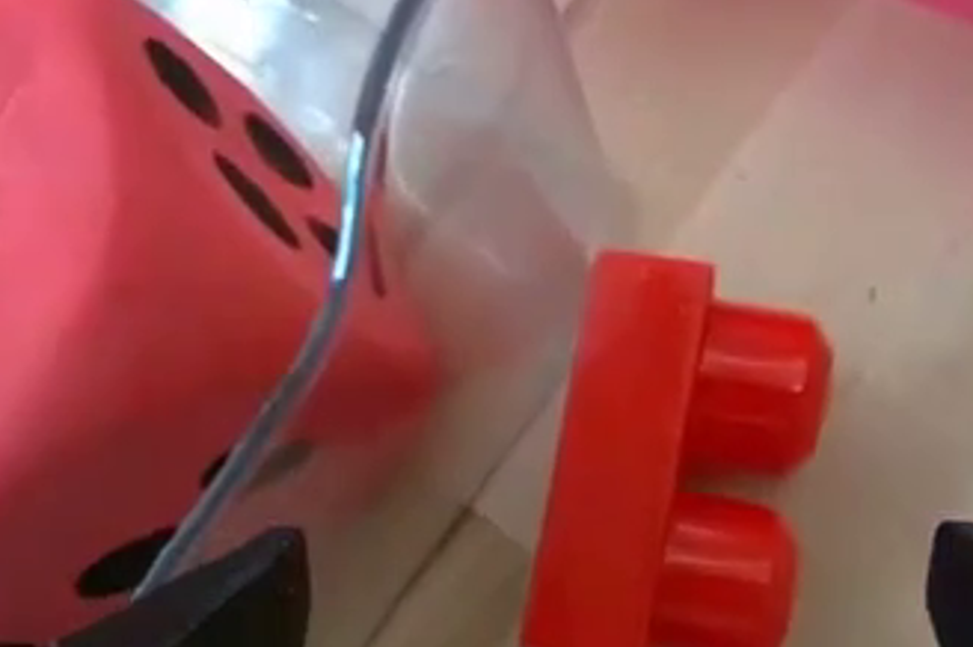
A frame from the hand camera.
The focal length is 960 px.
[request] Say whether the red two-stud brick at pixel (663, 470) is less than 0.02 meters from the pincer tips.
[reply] No.
